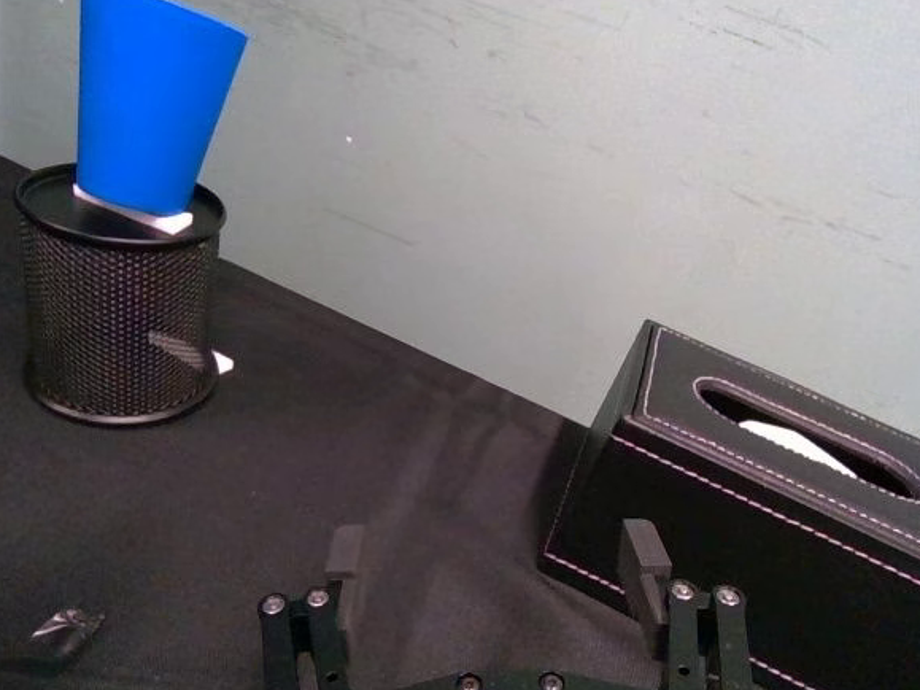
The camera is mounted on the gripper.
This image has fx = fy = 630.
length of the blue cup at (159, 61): 0.083 meters
